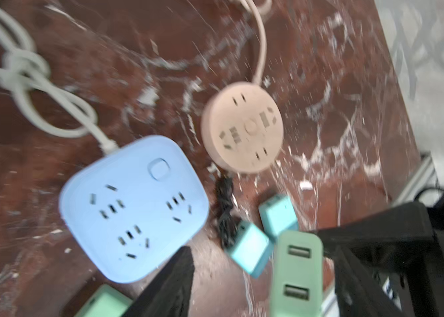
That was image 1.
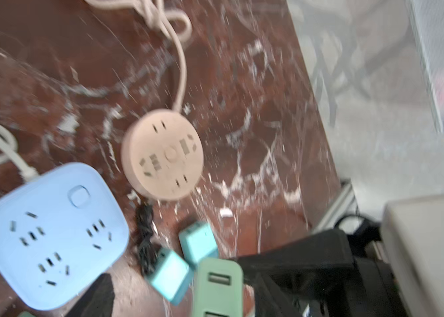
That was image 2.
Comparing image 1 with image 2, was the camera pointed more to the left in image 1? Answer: yes
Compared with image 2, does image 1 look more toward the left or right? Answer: left
